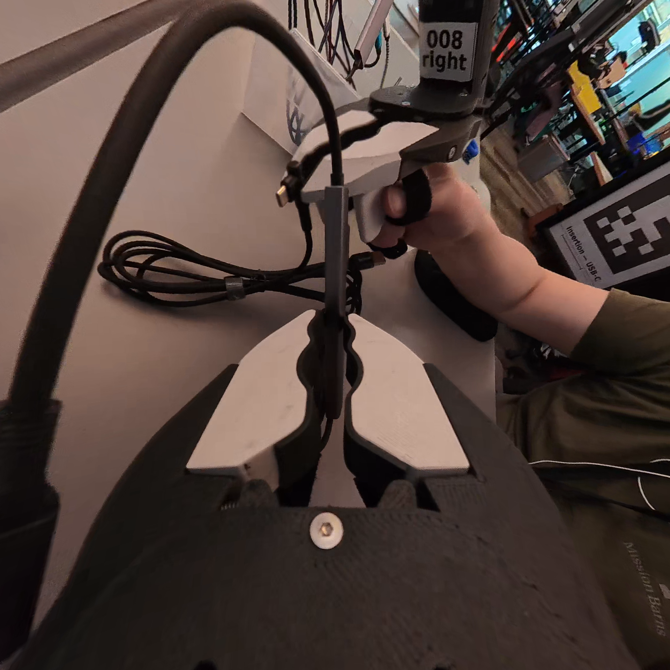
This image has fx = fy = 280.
[request] What is the distance between the camera and the grey hub @ 335,235? In metres, please. Leave out the unit.
[reply] 0.121
[request] How far is the grey table @ 109,362 from where the picture was taken? In metres, please. Leave out the unit.
[reply] 0.183
[request] What's nearer the camera in this picture, the point at 241,460 or the point at 622,660?
[reply] point at 622,660
